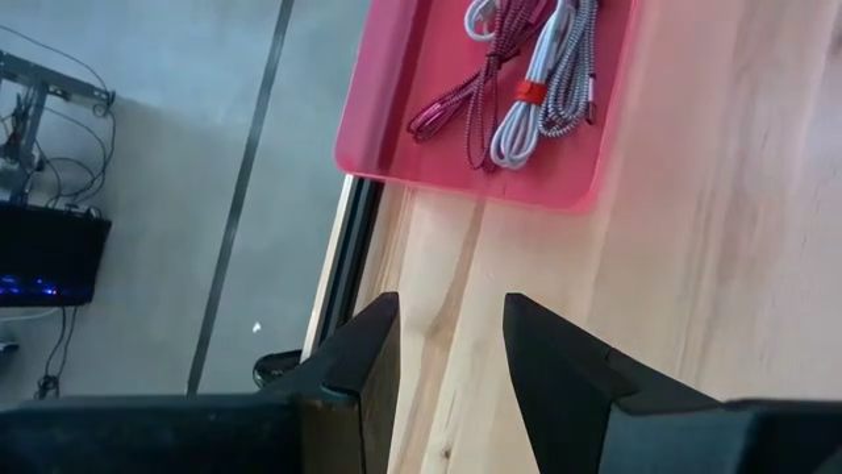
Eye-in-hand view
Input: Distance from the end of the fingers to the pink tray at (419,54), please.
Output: ~12 inches
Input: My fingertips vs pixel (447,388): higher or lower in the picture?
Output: higher
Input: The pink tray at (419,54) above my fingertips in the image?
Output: yes
